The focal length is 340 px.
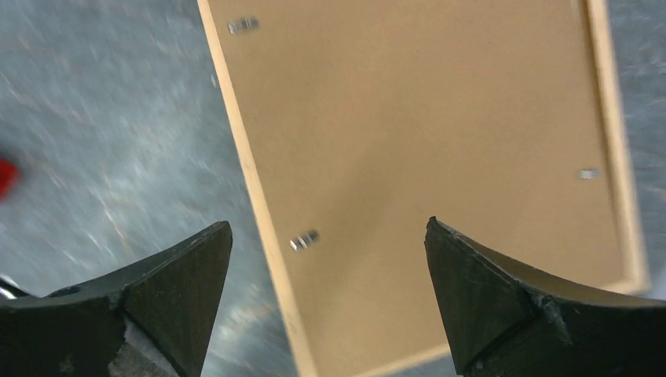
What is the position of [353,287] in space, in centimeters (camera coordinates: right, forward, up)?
(1.8, 28.1, -8.1)

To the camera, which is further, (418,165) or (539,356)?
(418,165)

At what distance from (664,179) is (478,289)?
37.4 centimetres

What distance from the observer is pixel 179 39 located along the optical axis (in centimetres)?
26.9

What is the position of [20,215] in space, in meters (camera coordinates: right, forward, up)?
(-0.246, 0.266, -0.020)

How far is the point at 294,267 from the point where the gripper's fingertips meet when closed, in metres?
0.135

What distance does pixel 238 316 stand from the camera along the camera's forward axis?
0.960ft

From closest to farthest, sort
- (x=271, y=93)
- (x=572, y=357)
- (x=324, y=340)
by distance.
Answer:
(x=572, y=357)
(x=271, y=93)
(x=324, y=340)

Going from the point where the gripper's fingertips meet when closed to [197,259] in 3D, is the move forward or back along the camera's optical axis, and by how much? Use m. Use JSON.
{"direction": "back", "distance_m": 0.040}

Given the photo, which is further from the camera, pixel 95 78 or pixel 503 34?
pixel 503 34

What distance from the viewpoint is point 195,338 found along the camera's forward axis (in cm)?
10.9

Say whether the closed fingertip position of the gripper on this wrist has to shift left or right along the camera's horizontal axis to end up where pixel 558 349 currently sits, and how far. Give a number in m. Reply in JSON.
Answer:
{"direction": "right", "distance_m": 0.044}

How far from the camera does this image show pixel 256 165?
0.863 feet

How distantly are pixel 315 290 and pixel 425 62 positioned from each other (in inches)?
8.12

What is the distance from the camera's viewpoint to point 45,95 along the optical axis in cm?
26.1

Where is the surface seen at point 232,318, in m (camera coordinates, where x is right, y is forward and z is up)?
(-0.086, 0.292, -0.111)

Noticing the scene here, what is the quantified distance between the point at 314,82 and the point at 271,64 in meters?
0.035

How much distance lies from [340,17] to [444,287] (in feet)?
0.734

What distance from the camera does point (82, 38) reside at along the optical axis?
261mm

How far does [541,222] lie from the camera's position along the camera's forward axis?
0.300m

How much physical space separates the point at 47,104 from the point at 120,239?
11.9cm

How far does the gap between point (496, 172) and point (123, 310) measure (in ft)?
0.952

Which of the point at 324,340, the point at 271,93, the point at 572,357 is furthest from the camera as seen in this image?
the point at 324,340

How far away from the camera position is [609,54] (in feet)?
0.962

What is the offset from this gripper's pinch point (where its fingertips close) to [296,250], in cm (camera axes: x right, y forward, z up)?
(-2.6, 12.3, -3.2)

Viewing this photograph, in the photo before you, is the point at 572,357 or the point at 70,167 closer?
the point at 572,357

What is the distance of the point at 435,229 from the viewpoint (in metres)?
0.136
